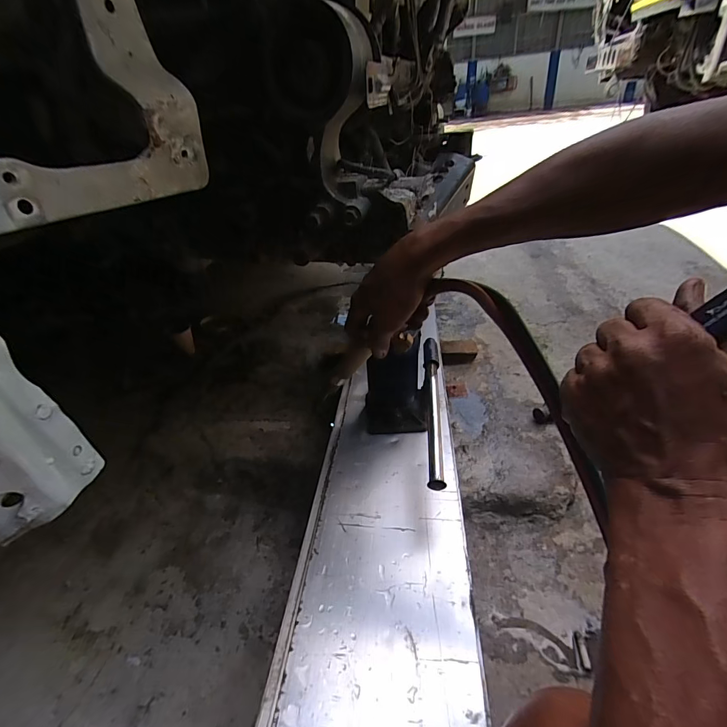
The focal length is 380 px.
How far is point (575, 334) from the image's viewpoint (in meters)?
1.149

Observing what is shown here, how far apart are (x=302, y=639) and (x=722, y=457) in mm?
415

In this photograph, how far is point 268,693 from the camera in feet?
1.233

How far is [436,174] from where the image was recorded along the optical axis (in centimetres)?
50.0

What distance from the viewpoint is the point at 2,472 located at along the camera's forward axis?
9.27 inches

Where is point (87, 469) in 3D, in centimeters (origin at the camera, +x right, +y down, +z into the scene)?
(-21.6, 8.3, 29.4)

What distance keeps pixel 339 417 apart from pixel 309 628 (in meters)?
0.366

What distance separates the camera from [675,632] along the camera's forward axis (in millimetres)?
172

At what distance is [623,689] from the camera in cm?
17.0

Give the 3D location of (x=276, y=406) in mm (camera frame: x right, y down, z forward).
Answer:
(-218, 108, 942)

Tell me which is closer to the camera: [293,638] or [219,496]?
[293,638]

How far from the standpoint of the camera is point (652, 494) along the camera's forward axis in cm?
20.9

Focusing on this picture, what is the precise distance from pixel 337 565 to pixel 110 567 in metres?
0.452

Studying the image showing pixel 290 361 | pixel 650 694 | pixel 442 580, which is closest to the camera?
pixel 650 694

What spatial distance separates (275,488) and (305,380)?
1.102ft

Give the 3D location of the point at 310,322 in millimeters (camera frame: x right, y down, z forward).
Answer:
(-177, -136, 1257)

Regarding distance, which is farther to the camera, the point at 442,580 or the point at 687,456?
the point at 442,580

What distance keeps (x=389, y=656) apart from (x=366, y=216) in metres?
0.515

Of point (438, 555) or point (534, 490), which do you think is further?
point (534, 490)

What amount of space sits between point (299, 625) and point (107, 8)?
0.591 metres

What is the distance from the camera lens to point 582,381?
237mm

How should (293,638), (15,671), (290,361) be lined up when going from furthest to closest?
(290,361), (15,671), (293,638)

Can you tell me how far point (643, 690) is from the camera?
0.166 metres
